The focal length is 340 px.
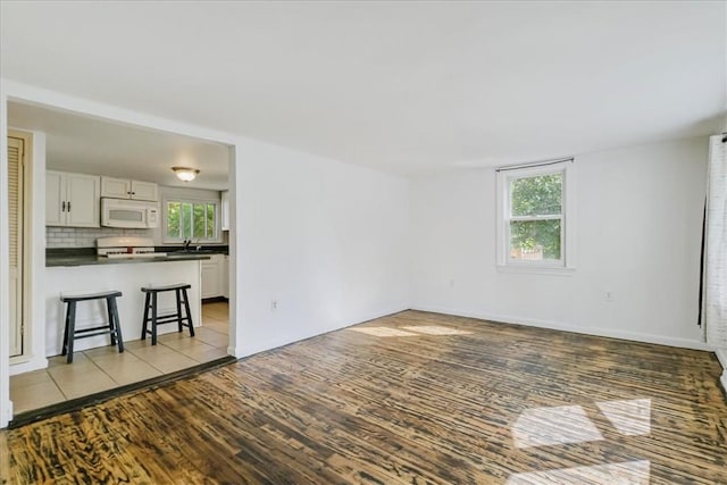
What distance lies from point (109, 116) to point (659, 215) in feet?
18.2

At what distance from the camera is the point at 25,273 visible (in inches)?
123

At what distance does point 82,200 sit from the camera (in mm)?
5293

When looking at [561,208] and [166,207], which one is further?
[166,207]

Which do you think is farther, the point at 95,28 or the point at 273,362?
the point at 273,362

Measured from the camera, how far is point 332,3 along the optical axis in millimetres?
1540

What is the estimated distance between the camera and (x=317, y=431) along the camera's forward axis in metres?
2.21

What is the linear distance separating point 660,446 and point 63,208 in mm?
7132

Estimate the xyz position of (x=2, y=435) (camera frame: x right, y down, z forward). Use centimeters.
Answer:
(-223, 119, 213)

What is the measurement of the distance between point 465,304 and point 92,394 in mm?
4604

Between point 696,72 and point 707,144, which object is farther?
point 707,144

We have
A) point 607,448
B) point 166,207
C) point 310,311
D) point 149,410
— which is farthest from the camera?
point 166,207

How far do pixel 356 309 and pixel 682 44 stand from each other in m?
4.20

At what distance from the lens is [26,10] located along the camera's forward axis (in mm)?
1575

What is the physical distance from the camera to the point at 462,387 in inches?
112

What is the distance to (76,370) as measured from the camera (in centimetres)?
313

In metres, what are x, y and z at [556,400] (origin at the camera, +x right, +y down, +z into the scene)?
(1.46, 1.20, 2.61)

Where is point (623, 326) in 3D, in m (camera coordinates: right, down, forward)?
(3.13, 1.01, 4.16)

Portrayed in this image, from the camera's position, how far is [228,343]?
12.9 ft

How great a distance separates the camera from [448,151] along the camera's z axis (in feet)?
13.9

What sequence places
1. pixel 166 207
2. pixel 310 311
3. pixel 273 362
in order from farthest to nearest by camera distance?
pixel 166 207, pixel 310 311, pixel 273 362

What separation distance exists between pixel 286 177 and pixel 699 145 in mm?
4511

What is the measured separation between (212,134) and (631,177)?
471 centimetres
